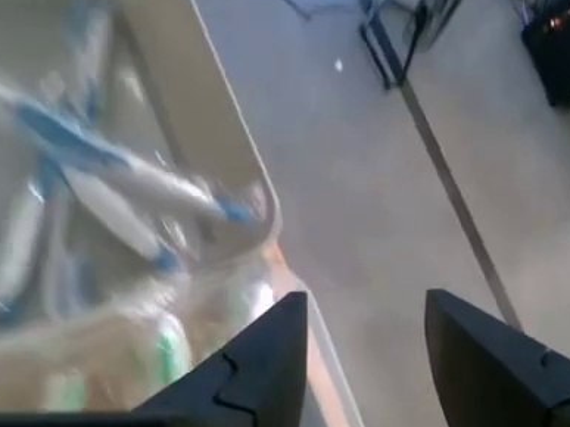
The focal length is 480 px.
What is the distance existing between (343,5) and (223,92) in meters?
1.73

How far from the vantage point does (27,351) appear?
15.8 centimetres

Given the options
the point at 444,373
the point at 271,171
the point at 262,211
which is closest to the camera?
the point at 444,373

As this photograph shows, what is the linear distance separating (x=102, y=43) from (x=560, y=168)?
234.4 centimetres

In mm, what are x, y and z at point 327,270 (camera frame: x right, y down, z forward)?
(125, 162, 1349)

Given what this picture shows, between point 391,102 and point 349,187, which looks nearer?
point 349,187

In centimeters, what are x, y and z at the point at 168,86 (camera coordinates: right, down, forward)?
(-6.4, -7.1, 27.3)

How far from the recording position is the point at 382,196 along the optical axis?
5.059 ft

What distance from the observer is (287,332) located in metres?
0.08

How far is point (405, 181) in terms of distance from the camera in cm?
161.8

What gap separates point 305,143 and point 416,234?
0.48m

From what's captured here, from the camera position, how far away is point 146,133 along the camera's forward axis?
11.15 inches

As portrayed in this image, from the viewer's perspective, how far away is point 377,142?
1617 mm

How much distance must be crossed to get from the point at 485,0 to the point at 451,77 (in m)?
0.69

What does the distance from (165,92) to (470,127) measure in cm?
185.0

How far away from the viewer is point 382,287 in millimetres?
1413

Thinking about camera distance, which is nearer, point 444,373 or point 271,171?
point 444,373

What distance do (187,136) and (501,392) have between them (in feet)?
0.76

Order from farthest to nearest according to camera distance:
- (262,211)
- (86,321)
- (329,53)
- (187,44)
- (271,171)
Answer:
1. (329,53)
2. (271,171)
3. (187,44)
4. (262,211)
5. (86,321)

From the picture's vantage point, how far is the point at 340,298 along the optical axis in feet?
4.38

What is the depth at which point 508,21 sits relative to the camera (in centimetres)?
238.1

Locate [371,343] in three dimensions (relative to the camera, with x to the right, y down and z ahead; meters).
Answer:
(0.250, 0.371, 1.329)

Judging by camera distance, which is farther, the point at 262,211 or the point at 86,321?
the point at 262,211
